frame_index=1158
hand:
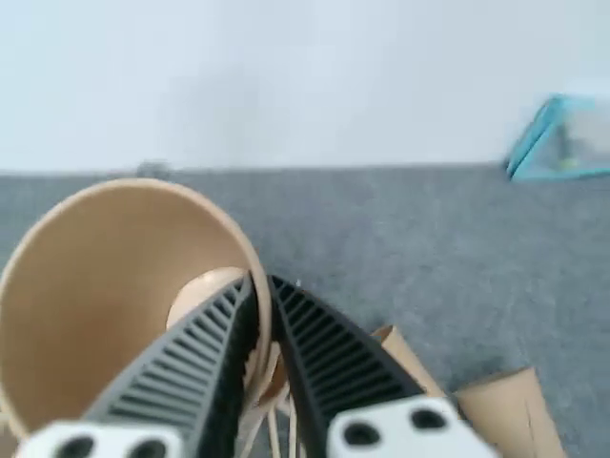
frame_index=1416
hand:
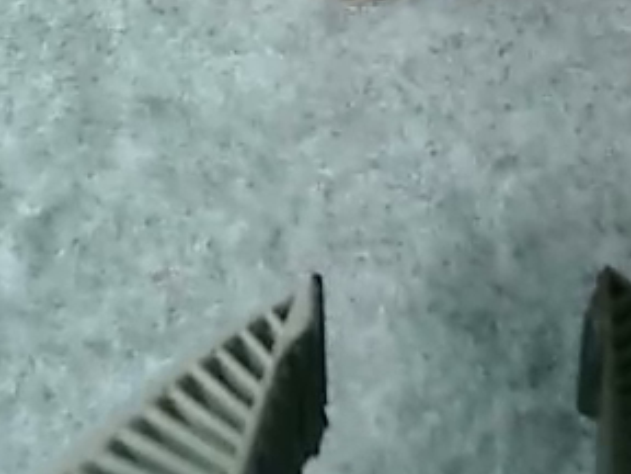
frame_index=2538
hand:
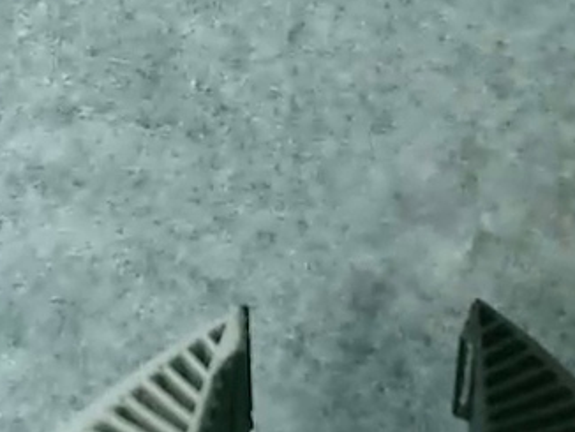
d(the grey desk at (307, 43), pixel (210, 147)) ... 0.032 metres
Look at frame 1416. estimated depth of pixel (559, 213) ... 0.154 metres
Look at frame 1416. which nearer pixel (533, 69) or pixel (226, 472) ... pixel (226, 472)
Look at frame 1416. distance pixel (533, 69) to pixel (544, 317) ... 0.041 metres
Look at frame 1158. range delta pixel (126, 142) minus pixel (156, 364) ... 0.348 metres
